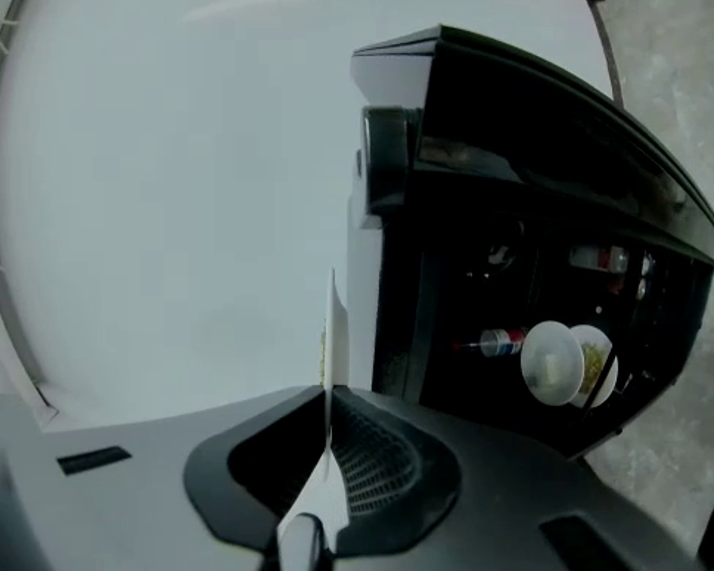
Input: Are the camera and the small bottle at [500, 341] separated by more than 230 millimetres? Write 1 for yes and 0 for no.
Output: 1
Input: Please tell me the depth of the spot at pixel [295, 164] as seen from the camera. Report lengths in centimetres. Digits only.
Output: 38.3
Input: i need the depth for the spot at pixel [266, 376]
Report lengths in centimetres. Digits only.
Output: 53.3
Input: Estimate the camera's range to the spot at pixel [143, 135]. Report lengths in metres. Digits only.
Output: 0.306
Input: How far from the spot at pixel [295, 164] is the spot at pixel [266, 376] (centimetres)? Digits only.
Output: 51.4
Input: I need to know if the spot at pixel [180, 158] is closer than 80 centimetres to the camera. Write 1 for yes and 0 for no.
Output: 1
